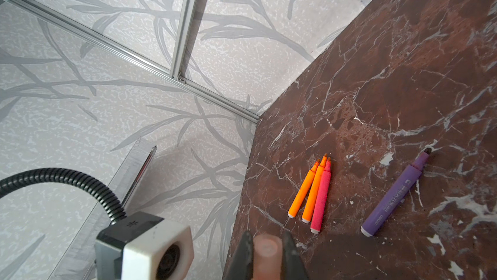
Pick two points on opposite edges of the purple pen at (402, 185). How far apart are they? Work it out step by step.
Physical size ≈ 12.3 cm
Edges: (364, 234), (431, 149)
Size in pixels = √((431 - 364)² + (234 - 149)²) = 108 px
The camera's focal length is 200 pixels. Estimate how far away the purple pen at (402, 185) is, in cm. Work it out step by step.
Distance = focal length × physical size / size in pixels = 200 × 12.3 / 108 = 22.8 cm
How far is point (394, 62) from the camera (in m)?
0.326
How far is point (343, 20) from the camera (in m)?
0.534
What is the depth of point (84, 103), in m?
0.650
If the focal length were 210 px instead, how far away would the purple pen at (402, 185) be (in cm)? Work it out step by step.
Distance = focal length × physical size / size in pixels = 210 × 12.3 / 108 = 23.9 cm
